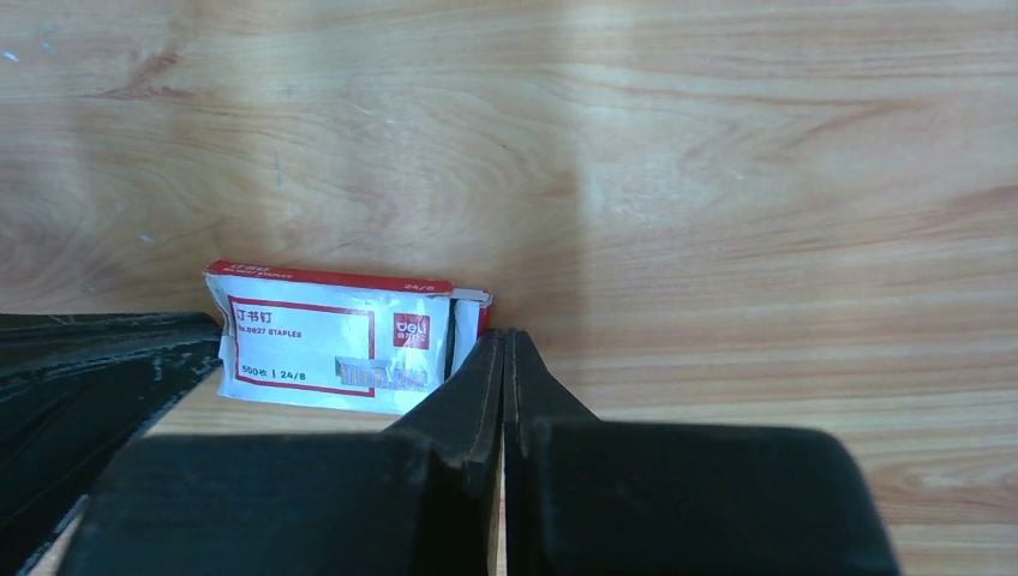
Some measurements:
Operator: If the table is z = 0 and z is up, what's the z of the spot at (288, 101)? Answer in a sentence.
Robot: It's 0.000 m up.
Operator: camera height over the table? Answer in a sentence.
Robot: It's 0.138 m up.
